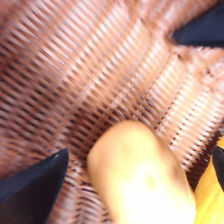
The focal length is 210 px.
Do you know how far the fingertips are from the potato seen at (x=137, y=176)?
roughly 0.015 metres
